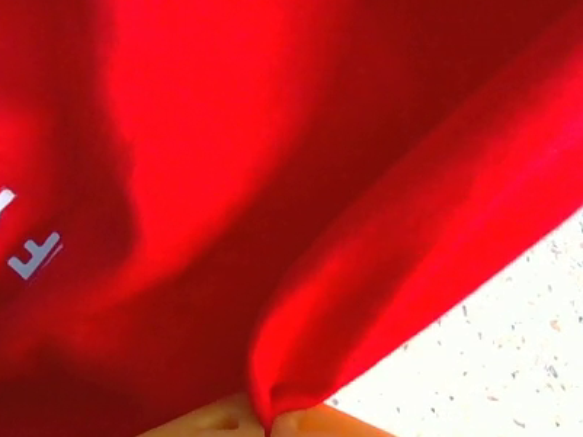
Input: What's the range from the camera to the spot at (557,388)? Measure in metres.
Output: Around 0.198 m.
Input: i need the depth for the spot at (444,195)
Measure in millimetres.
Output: About 69 mm.
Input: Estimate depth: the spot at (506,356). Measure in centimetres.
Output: That's 18.8 cm.
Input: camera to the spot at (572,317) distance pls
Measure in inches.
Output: About 8.4 in from the camera.
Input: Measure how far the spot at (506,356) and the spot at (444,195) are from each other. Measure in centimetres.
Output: Somewhere around 13.8 cm.
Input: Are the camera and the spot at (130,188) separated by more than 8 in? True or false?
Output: false
